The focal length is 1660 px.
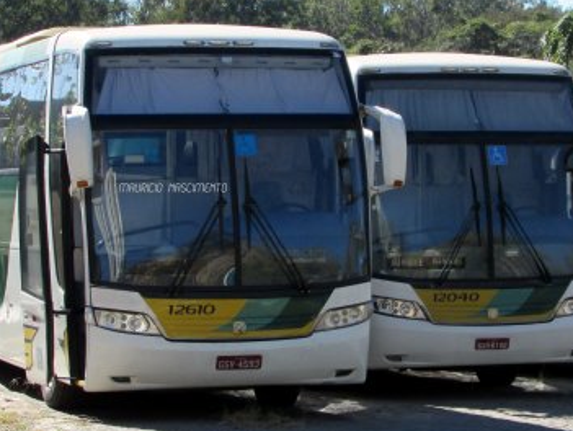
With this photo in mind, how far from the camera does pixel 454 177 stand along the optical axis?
15596mm

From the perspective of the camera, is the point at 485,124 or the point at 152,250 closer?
the point at 152,250

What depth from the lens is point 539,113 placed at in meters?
15.9

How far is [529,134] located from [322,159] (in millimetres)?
2860

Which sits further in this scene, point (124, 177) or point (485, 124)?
point (485, 124)

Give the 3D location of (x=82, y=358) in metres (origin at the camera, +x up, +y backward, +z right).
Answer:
(-1.15, -13.49, -1.65)

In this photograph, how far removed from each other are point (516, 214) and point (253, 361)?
347cm

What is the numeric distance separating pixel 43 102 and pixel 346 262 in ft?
10.0

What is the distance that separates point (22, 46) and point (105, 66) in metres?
2.91

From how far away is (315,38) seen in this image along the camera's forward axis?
14.1 m

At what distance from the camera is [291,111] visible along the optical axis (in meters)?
13.8

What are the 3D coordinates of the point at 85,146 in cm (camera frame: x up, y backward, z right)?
(53, -1281, -154)

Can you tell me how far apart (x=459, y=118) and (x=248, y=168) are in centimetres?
301

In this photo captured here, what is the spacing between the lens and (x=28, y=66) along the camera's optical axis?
15413 millimetres

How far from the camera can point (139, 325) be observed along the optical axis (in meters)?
13.3

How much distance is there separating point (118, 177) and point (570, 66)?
95.3 feet

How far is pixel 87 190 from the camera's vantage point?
13373 mm

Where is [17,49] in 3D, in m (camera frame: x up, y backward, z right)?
(1.62, -16.28, -2.62)

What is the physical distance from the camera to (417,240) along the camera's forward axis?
15.5m

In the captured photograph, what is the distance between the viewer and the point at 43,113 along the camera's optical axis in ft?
47.7
